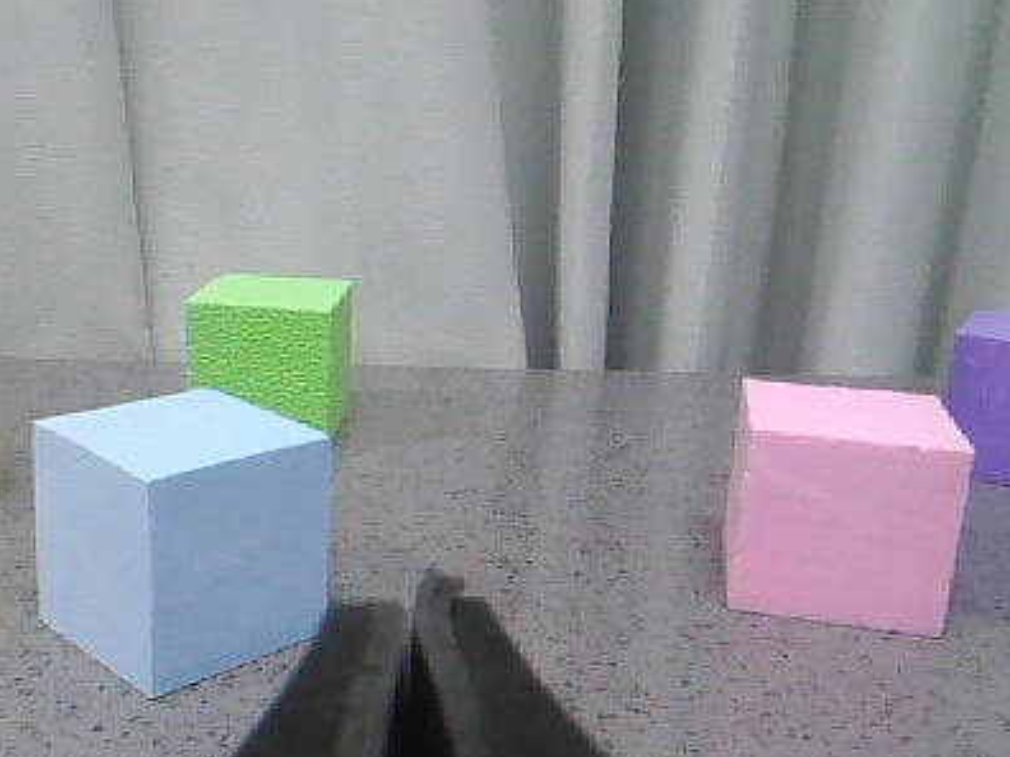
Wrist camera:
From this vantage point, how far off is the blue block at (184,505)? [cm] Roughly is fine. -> 32 centimeters
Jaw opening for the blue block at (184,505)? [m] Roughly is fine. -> 0.08 meters
